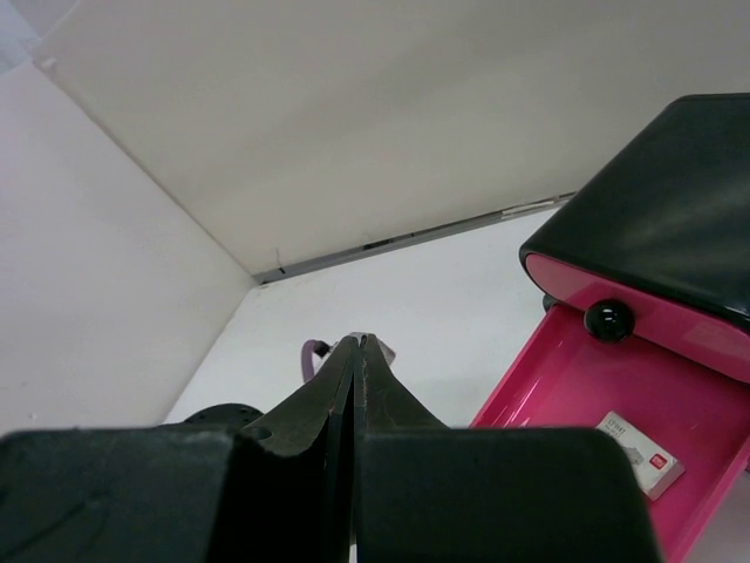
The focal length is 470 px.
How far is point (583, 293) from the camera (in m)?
0.333
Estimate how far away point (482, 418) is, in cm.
38.6
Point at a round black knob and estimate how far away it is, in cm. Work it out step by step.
Position in the image: (607, 321)
Edges: (590, 334), (628, 308)
Size in the image = sqrt((628 - 590)^2 + (334 - 308)^2) = 46 px
Actual size ≈ 2.8 cm
Depth = focal length * actual size / size in the image = 470 * 2.8 / 46 = 28.6 cm
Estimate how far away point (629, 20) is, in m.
0.524
